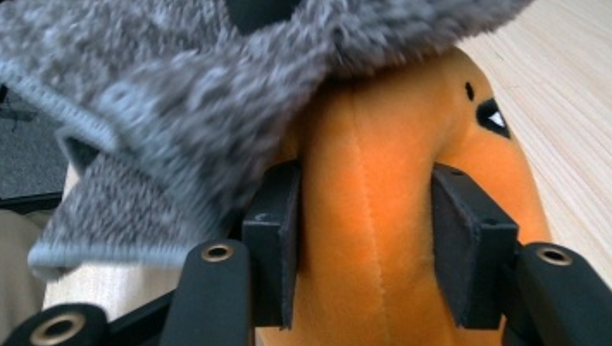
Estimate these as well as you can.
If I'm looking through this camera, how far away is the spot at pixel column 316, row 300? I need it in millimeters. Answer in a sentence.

The spot at pixel column 316, row 300 appears at a camera distance of 90 mm.

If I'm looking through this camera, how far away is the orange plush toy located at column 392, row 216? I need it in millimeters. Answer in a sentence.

The orange plush toy located at column 392, row 216 appears at a camera distance of 85 mm.

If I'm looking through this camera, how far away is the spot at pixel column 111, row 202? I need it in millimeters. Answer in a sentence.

The spot at pixel column 111, row 202 appears at a camera distance of 101 mm.

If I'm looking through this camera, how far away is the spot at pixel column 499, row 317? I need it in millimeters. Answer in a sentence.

The spot at pixel column 499, row 317 appears at a camera distance of 74 mm.

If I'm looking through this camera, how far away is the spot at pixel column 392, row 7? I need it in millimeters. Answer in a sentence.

The spot at pixel column 392, row 7 appears at a camera distance of 86 mm.

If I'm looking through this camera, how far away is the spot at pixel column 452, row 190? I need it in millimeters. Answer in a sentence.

The spot at pixel column 452, row 190 appears at a camera distance of 82 mm.

